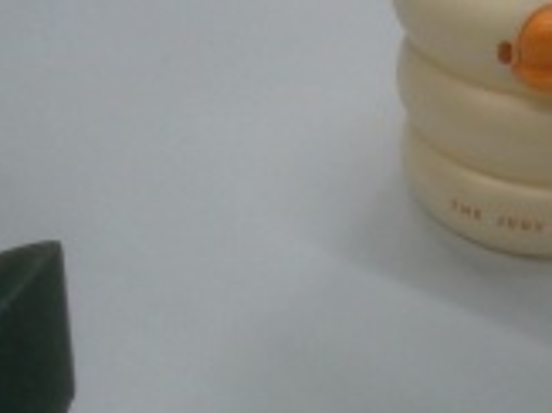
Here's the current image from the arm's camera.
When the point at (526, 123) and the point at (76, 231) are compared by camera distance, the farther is the point at (76, 231).
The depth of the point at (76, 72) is 409 mm.
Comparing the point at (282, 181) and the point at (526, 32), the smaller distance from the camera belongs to the point at (526, 32).
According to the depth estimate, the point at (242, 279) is 270 mm from the camera.
